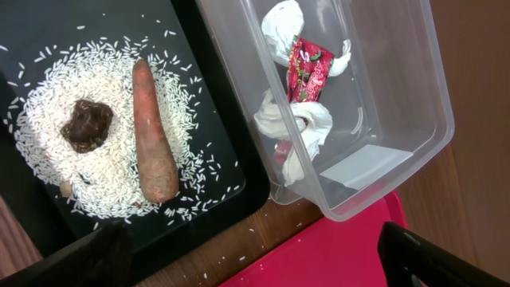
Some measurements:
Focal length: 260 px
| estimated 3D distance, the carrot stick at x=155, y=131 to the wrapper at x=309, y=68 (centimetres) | 17 |
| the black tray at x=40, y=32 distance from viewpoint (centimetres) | 21 |
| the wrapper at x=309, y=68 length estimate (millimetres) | 67 |
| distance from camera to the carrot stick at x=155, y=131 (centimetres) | 23 |
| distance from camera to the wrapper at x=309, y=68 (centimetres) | 28 |
